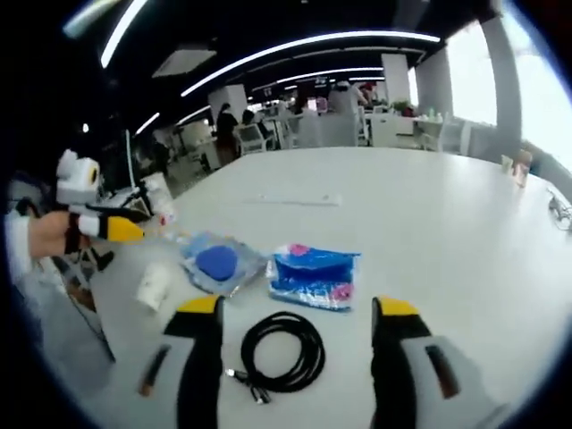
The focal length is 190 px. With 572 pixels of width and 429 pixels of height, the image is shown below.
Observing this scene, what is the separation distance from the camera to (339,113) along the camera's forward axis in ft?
7.56

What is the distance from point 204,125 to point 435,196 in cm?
591.4

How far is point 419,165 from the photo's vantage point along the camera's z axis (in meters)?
0.59

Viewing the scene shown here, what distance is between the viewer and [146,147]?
12.760 ft

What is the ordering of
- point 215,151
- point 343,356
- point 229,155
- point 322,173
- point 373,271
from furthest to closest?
point 215,151 → point 229,155 → point 322,173 → point 373,271 → point 343,356

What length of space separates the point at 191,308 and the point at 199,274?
281 mm

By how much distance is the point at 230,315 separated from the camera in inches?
9.82

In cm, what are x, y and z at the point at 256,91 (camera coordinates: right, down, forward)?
(-74.8, -247.8, 304.0)

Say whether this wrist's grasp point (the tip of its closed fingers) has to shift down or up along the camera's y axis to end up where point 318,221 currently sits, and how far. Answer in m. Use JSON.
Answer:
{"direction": "up", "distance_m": 0.046}

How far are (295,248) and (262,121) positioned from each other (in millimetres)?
3067

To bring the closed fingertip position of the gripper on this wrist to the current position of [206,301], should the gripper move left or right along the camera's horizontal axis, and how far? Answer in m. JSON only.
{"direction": "left", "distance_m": 0.062}

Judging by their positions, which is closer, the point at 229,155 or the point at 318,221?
the point at 318,221

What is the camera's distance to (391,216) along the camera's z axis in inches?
14.84

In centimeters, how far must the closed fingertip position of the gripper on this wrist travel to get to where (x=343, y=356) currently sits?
12.9

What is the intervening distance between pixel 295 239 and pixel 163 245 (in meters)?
0.40

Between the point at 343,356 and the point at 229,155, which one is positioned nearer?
the point at 343,356

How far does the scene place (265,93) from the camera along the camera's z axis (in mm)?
3016

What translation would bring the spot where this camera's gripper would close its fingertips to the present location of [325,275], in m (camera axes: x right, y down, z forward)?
(0.036, 0.032, 0.138)

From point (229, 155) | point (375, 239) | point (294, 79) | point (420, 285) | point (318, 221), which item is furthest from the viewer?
point (294, 79)

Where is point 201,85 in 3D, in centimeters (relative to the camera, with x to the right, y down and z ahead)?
(-262.9, -375.2, 385.9)

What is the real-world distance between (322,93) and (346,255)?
3321 mm

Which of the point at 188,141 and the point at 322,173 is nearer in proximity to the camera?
the point at 322,173

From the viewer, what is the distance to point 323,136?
125.2 centimetres

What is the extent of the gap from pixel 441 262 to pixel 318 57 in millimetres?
5983

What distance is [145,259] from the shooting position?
15.93 inches

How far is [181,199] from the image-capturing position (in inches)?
29.48

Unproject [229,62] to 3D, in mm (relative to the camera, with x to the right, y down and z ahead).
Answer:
(-1589, -3808, 3205)
